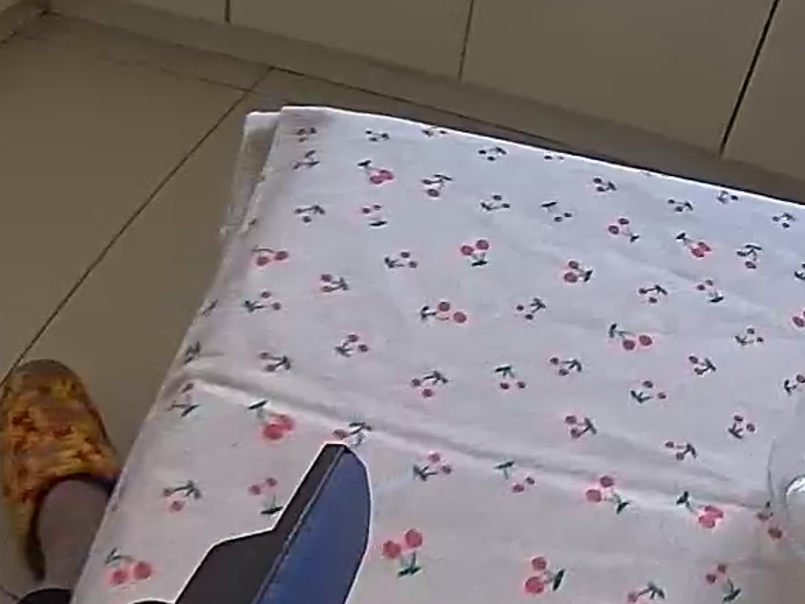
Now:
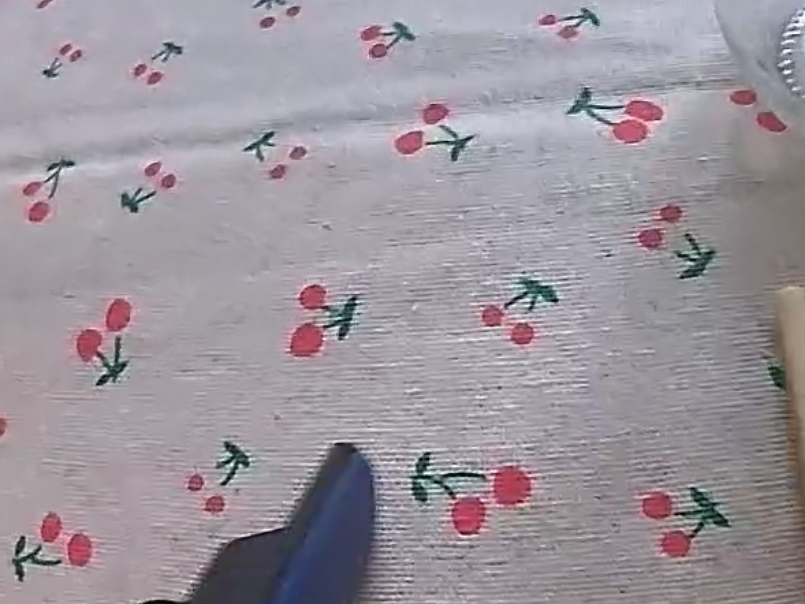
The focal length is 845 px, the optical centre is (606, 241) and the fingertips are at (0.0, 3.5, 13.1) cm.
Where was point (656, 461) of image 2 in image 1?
out of view
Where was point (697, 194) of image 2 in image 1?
[735, 562]
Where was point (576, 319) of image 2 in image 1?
out of view
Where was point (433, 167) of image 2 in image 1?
[607, 513]
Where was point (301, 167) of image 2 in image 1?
[531, 490]
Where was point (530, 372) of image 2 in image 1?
out of view
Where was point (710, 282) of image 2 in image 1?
out of view
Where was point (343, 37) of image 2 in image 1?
[554, 417]
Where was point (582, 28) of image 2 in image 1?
[687, 455]
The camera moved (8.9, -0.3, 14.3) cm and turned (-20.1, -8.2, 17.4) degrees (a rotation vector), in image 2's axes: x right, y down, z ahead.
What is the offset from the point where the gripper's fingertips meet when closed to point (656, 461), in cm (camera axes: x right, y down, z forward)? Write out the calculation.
Match in image 1: out of view, so can't triangulate
Depth by eye ≈ 12.9 cm
Right of the camera = (x - centre x) * depth / focal length = (656 - 606) * 12.9 / 845 = 0.8 cm
Down from the camera = (y - centre y) * depth / focal length = (461 - 241) * 12.9 / 845 = 3.4 cm
Offset = (right, down, depth) - fingertips = (0.8, 3.4, 12.9) - (0.0, 3.5, 13.1) = (0.8, -0.1, -0.2) cm
Is that point where the fingertips would close? yes
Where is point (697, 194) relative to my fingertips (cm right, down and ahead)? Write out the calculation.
Match in image 1: (735, 562)
Lens distortion: too large to triangulate
Depth by eye ≈ 15.3 cm
Right of the camera = (x - centre x) * depth / focal length = (697 - 606) * 15.3 / 845 = 1.6 cm
Down from the camera = (y - centre y) * depth / focal length = (194 - 241) * 15.3 / 845 = -0.9 cm
Offset = (right, down, depth) - fingertips = (1.6, -0.9, 15.3) - (0.0, 3.5, 13.1) = (1.6, -4.4, 2.2) cm
Is that point where the fingertips would close? no
